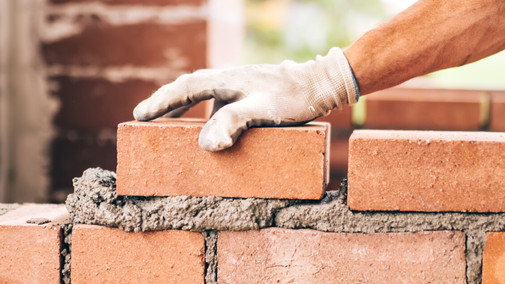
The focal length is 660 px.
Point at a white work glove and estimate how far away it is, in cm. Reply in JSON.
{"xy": [257, 95], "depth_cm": 59.5}
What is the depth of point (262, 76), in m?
0.615
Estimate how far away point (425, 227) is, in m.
0.586
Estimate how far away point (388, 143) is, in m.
0.576
